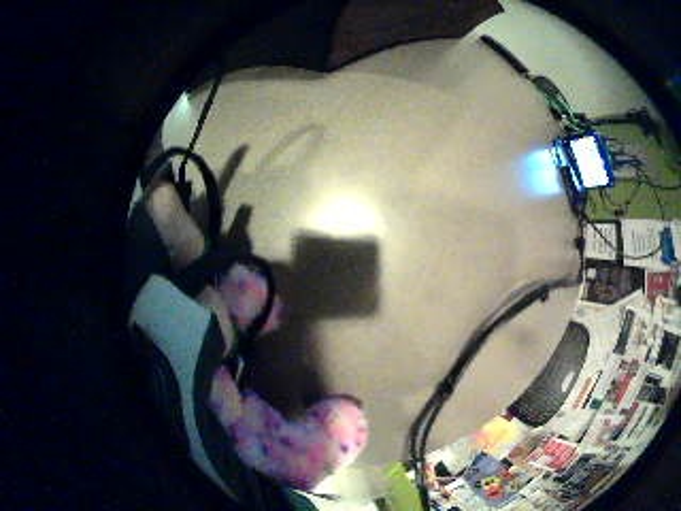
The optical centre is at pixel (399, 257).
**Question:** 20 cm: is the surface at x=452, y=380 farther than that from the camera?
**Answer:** No.

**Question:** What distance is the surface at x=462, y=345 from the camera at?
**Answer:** 10.3 cm.

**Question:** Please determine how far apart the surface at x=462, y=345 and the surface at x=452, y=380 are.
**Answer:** 2.8 cm.

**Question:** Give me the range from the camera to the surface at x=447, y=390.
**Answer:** 10.0 cm.

